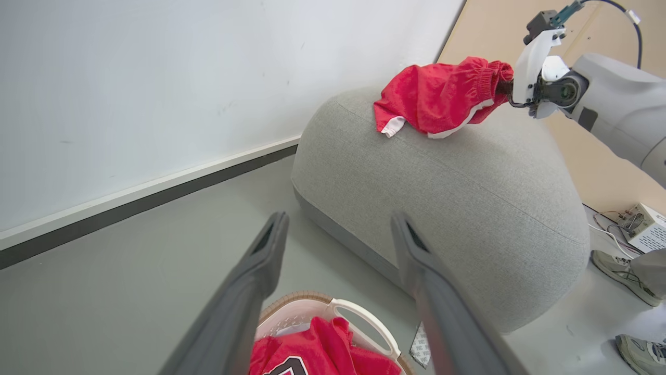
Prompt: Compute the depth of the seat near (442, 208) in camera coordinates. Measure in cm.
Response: 41.8 cm.

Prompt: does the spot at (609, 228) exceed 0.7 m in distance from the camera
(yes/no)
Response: yes

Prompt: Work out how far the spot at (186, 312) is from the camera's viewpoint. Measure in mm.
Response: Its depth is about 433 mm.

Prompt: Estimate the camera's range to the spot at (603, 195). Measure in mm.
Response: It's about 1298 mm away.

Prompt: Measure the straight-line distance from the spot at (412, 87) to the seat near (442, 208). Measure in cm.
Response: It comes to 21.8 cm.

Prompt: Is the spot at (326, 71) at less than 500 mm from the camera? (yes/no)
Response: no

